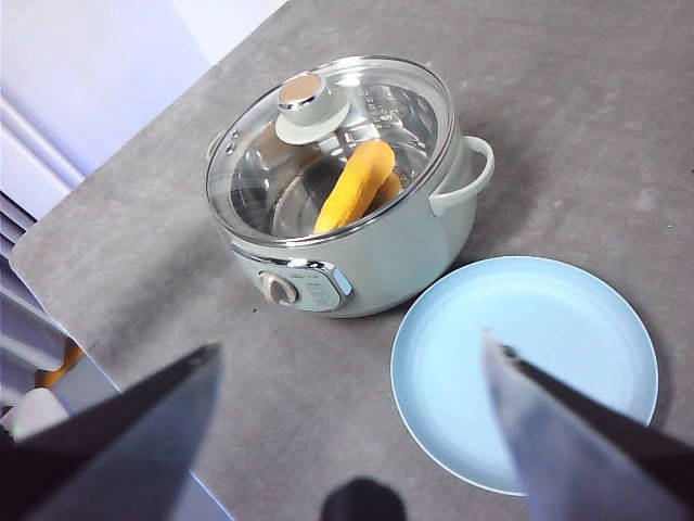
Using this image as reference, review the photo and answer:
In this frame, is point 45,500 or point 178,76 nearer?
point 45,500

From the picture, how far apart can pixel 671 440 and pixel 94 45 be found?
5.066 ft

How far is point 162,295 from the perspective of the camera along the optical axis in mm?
595

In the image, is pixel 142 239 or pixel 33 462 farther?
pixel 142 239

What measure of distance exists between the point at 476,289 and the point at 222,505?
29.0 centimetres

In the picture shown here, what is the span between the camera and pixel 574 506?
0.092 m

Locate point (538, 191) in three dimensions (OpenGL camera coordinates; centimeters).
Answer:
(18.7, 6.9, -50.3)

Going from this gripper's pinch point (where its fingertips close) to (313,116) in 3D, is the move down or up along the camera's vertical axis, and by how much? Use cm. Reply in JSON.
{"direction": "up", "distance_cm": 14.4}

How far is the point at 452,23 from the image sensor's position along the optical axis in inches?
28.95

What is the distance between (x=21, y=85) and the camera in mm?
1232

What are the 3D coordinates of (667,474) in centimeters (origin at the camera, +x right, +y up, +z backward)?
(4.4, -3.1, -6.9)

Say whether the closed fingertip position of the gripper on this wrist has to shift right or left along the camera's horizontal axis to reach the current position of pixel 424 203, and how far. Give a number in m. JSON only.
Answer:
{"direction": "right", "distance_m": 0.055}

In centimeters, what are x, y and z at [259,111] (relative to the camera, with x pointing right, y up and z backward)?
(-9.9, 15.2, -50.5)

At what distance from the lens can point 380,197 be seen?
1.659 feet

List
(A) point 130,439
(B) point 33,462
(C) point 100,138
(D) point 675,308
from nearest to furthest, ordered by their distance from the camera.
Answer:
(B) point 33,462
(A) point 130,439
(D) point 675,308
(C) point 100,138

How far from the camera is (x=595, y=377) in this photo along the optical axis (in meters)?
0.378

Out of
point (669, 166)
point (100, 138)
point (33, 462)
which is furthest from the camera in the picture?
point (100, 138)

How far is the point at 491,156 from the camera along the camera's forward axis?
1.270 ft

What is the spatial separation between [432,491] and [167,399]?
32.7 cm

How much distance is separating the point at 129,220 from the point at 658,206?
2.157 ft

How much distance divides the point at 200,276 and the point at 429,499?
0.369 metres

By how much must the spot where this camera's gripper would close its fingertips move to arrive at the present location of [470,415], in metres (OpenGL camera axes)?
(0.091, -0.099, -0.258)

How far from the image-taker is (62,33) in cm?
124.2

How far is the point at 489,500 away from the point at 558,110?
1.385 feet

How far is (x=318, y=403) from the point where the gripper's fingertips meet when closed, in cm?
33.1

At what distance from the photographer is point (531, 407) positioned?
0.106m

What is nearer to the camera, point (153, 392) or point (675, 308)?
point (153, 392)
